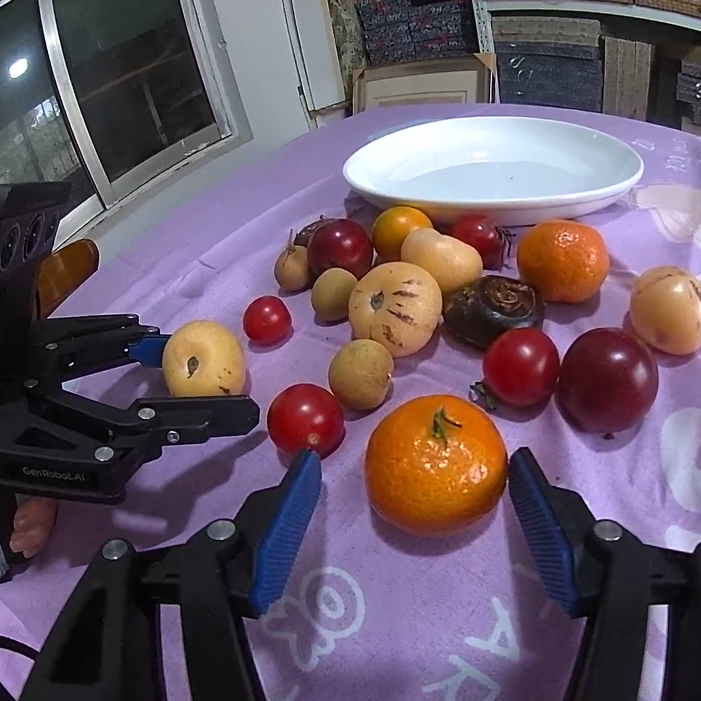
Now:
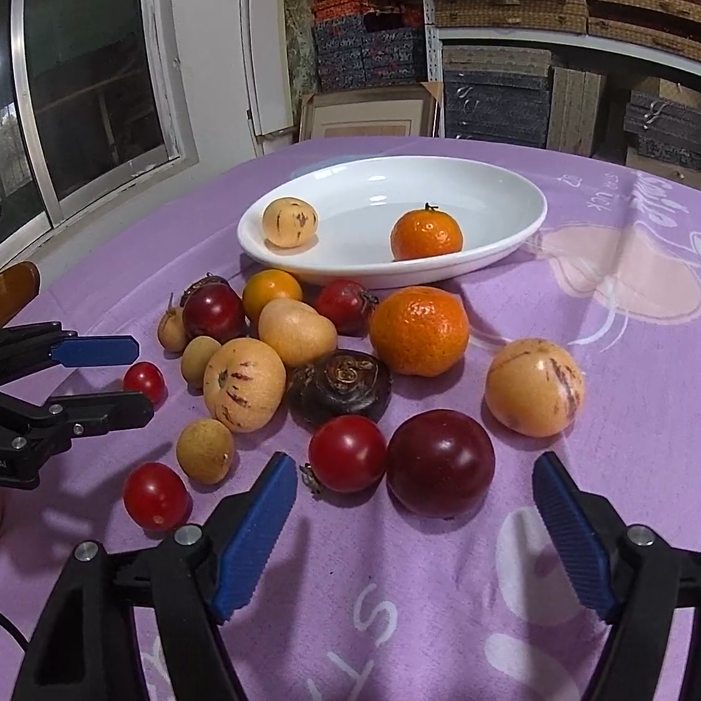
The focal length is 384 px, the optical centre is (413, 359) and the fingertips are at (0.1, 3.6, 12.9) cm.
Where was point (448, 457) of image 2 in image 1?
[627, 364]
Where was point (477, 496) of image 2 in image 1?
[647, 401]
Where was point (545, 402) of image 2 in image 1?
[690, 318]
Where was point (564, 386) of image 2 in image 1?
out of view
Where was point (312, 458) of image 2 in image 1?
[488, 371]
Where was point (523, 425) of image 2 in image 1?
[669, 341]
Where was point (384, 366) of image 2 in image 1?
[536, 290]
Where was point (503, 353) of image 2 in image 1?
[645, 278]
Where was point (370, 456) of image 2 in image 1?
[547, 366]
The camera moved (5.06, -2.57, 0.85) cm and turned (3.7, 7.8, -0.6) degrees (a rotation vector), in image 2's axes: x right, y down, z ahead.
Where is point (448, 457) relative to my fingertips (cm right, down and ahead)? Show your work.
Same point in image 1: (627, 364)
Lens distortion: too large to triangulate
Depth ~ 12.8 cm
Right of the camera = (x - centre x) * depth / focal length = (448 - 413) * 12.8 / 384 = 1.2 cm
Down from the camera = (y - centre y) * depth / focal length = (457 - 359) * 12.8 / 384 = 3.3 cm
Offset = (right, down, depth) - fingertips = (1.2, 3.3, 12.8) - (0.1, 3.6, 12.9) = (1.1, -0.3, -0.1) cm
Between the fingers? yes
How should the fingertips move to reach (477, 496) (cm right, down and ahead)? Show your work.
Same point in image 1: (647, 401)
Lens distortion: too large to triangulate
Depth ~ 13.0 cm
Right of the camera ~ 2.3 cm
Down from the camera ~ 4.9 cm
Offset = (right, down, depth) - fingertips = (2.3, 4.9, 13.0) - (0.1, 3.6, 12.9) = (2.2, 1.3, 0.1) cm
Between the fingers? maybe
